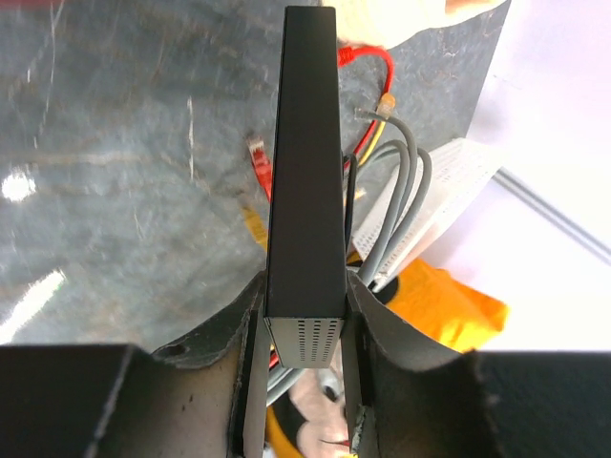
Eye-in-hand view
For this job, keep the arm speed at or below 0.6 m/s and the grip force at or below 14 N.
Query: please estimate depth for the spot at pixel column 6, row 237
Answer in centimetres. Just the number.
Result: 18.8
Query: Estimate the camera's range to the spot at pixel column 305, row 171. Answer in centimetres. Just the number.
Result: 13.1
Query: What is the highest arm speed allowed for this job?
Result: The highest arm speed allowed is 0.6 m/s.
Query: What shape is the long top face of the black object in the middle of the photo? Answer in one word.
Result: Rectangular
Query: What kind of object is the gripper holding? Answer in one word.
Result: Box
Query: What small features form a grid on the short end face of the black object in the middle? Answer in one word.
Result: Holes
